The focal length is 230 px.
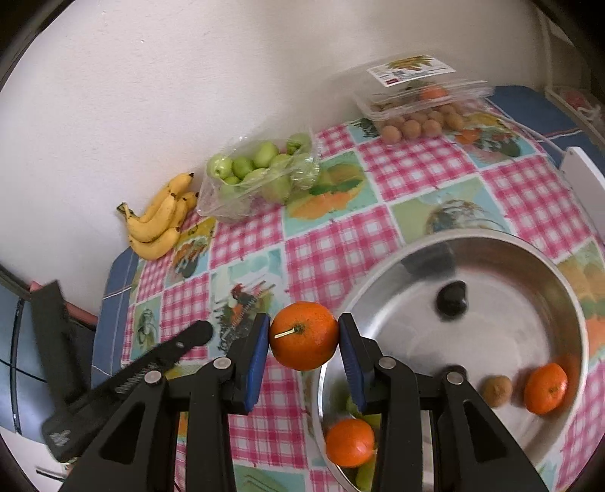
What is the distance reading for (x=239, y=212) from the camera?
292 mm

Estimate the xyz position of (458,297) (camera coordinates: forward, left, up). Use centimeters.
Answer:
(14.2, -11.6, -2.7)

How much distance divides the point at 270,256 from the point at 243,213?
0.074 meters

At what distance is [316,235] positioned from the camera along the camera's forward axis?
251mm

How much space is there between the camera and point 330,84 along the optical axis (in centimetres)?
27.9

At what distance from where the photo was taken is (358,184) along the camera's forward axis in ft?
0.834

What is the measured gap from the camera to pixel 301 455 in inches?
6.10

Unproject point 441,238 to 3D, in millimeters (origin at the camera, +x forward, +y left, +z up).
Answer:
(156, -108, 17)

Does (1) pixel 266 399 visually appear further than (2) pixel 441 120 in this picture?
No

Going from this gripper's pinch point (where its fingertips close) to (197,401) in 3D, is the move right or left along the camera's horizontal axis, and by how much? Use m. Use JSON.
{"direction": "left", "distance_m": 0.033}

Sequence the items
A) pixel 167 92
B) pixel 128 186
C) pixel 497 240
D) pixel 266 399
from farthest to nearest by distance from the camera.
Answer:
pixel 128 186 > pixel 167 92 > pixel 266 399 > pixel 497 240

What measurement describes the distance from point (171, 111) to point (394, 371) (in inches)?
17.17

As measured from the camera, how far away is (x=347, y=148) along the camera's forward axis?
29.9cm

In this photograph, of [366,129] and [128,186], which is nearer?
[366,129]

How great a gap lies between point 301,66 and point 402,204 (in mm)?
254

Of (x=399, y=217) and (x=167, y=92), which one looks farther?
(x=167, y=92)

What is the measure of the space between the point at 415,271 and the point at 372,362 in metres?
0.119

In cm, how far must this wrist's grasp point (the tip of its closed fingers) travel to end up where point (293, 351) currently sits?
2.6

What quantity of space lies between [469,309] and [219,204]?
0.951 feet

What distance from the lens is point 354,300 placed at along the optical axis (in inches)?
6.70

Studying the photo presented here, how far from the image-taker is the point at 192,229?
39.4 cm

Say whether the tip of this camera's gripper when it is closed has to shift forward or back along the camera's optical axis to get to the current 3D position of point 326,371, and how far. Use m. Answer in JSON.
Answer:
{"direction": "forward", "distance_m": 0.029}

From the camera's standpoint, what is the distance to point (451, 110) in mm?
213

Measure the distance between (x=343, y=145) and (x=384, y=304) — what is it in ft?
0.781

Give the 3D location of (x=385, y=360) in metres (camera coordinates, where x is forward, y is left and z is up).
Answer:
(0.077, -0.031, -0.037)

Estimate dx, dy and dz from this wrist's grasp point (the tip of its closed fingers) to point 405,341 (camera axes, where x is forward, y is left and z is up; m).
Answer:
(0.037, -0.083, -0.030)

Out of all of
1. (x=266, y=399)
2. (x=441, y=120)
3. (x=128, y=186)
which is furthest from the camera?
(x=128, y=186)
